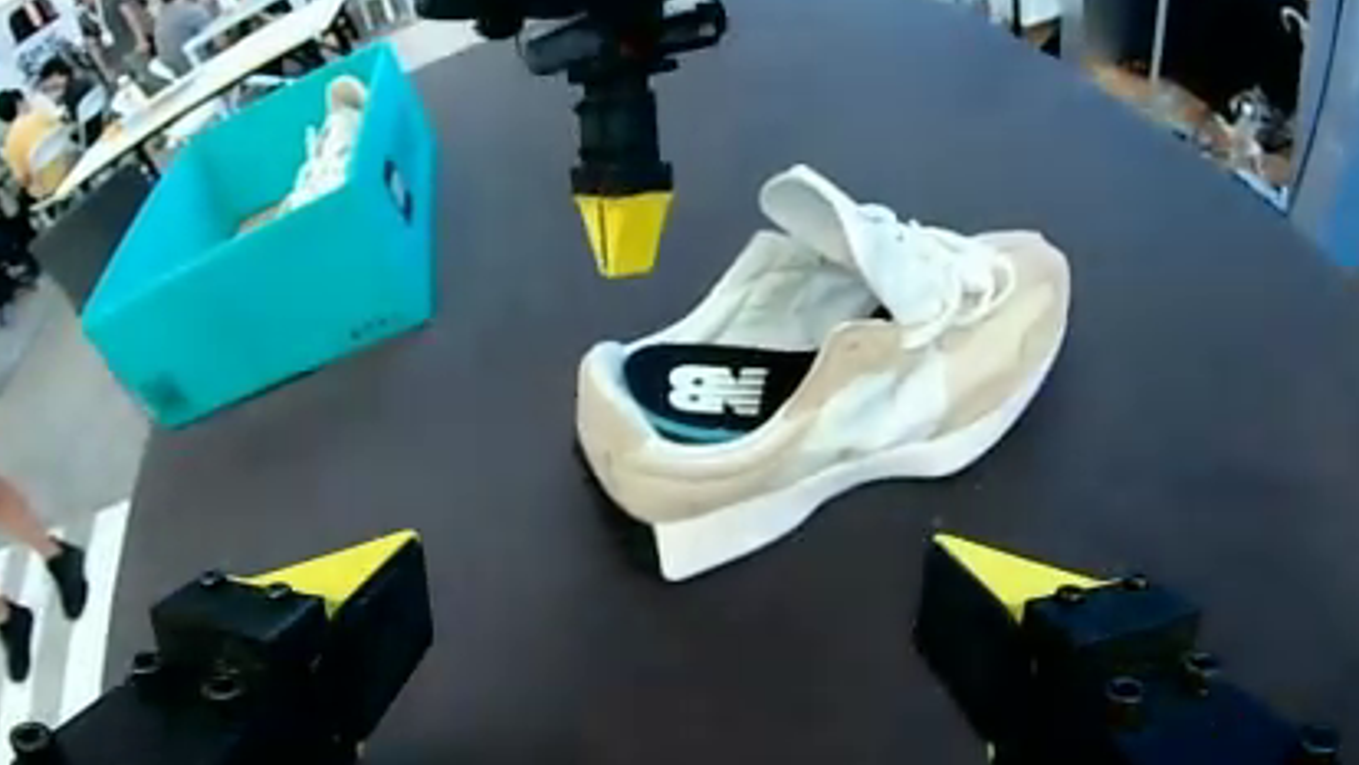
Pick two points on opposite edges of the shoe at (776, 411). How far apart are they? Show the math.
Actual size ≈ 23.7 cm
Edges: (638, 543), (962, 236)
Size in the image = sqrt((962 - 638)^2 + (543 - 236)^2) = 446 px
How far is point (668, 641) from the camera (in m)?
0.309
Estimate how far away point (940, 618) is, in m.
0.093
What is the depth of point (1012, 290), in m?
0.316
